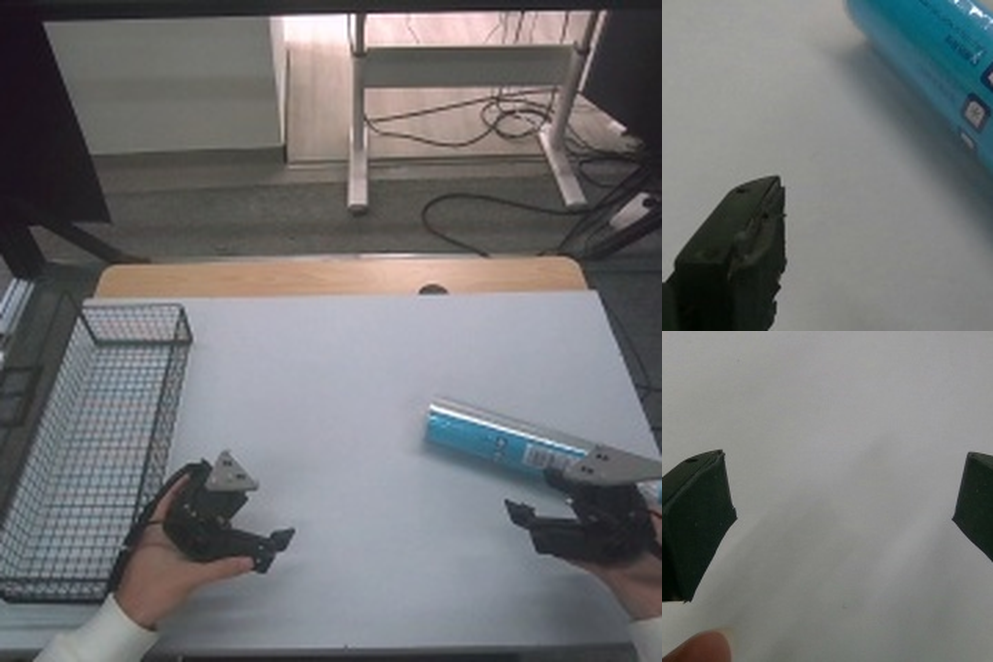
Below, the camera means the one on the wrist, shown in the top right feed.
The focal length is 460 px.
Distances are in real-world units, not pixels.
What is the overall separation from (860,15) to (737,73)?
73 millimetres

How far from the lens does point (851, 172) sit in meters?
0.20

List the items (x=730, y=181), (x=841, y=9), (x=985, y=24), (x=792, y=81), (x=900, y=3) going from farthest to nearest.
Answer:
(x=841, y=9), (x=792, y=81), (x=730, y=181), (x=900, y=3), (x=985, y=24)

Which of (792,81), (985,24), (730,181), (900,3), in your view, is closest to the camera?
(985,24)

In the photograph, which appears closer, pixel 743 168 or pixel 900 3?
pixel 900 3

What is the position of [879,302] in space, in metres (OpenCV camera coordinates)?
(0.020, 0.052, 0.171)

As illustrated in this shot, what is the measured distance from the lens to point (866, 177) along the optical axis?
0.666ft

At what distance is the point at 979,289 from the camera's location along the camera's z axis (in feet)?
0.56

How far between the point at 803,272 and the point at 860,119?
0.08 meters

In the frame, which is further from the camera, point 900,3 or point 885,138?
point 885,138

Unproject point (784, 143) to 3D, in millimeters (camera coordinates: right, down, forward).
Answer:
(-19, -10, 217)

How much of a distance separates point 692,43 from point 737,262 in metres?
0.21

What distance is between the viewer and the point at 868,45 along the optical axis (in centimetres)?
24.8

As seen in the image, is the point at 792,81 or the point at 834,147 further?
the point at 792,81

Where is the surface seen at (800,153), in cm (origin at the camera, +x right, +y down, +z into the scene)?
(-1.1, -0.5, 21.3)

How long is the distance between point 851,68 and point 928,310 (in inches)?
5.08

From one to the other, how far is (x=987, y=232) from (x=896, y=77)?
0.09 m

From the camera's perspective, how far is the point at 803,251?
0.19 m

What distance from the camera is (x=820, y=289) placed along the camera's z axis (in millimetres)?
177

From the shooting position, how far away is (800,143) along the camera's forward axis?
216mm

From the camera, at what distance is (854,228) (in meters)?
0.19

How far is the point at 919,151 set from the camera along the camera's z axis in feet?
0.68

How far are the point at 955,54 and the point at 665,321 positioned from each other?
141 mm
